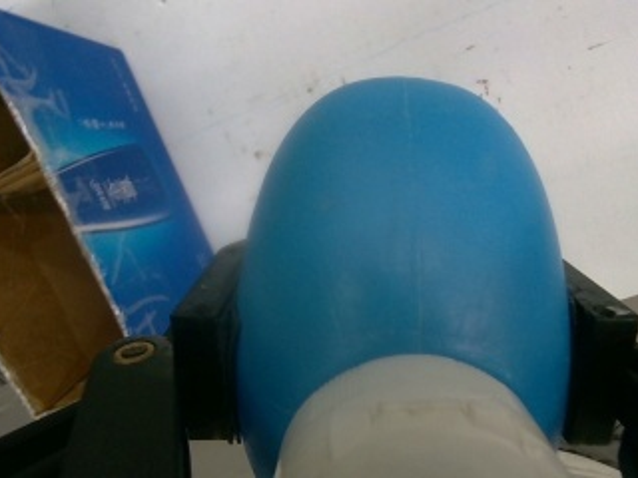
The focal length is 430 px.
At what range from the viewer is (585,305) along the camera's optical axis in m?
0.08

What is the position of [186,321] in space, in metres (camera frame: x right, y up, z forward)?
(-0.022, -0.014, 0.074)

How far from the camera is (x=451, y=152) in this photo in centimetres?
7.7

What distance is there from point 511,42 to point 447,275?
373 mm

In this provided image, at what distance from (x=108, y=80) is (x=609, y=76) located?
1.386 feet

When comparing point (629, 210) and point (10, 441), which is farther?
point (629, 210)

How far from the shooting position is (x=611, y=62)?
1.179ft

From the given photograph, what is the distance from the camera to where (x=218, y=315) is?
0.07 m

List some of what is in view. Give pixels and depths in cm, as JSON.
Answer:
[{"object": "open cardboard box", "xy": [22, 230], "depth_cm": 34.6}]

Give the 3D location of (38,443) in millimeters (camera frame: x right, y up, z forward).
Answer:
(-42, -30, 66)

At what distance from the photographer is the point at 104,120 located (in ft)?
1.08

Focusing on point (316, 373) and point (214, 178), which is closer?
point (316, 373)

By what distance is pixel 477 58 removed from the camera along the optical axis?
37.0 centimetres

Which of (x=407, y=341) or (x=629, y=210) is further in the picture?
(x=629, y=210)

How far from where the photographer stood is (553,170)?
1.269 ft

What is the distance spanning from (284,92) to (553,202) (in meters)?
0.27

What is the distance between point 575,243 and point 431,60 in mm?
219

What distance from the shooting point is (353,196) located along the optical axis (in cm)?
7.5
